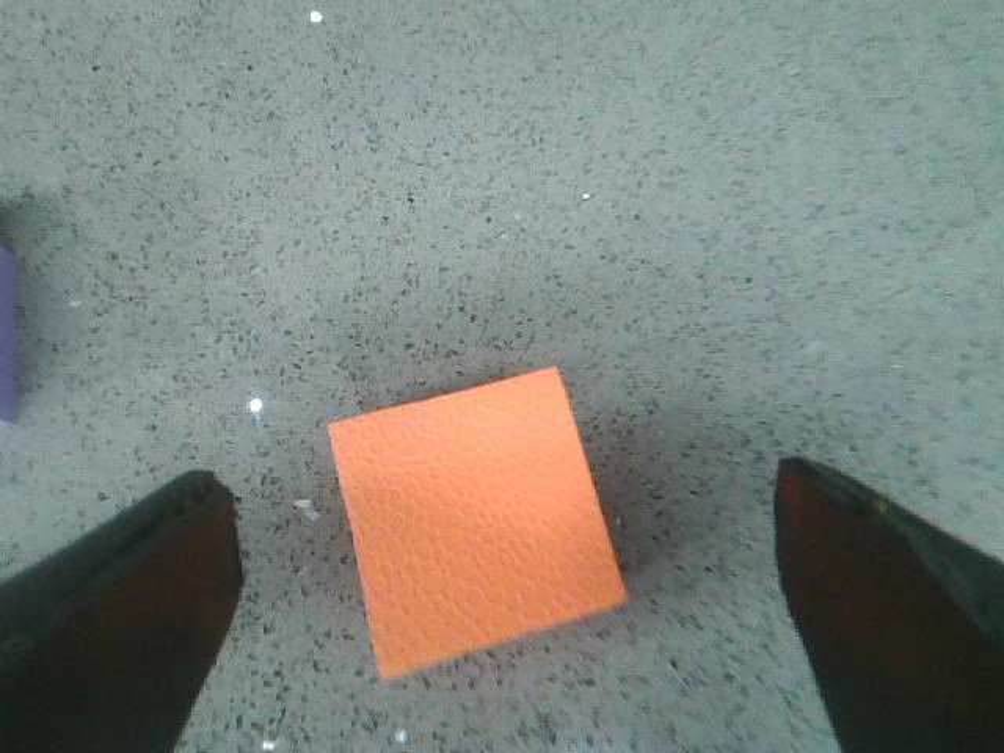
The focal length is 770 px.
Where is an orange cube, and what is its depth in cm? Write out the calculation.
Location: (482, 540)
Endpoints: (442, 397), (505, 638)
Size in pixels = sqrt((505 - 442)^2 + (638 - 397)^2) = 249 px
Actual size ≈ 5.9 cm
Depth = focal length * actual size / size in pixels = 770 * 5.9 / 249 = 18.2 cm
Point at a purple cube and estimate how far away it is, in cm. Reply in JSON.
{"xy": [8, 265], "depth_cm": 25.5}
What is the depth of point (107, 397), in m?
0.250
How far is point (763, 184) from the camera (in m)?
0.291
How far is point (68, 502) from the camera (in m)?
0.238
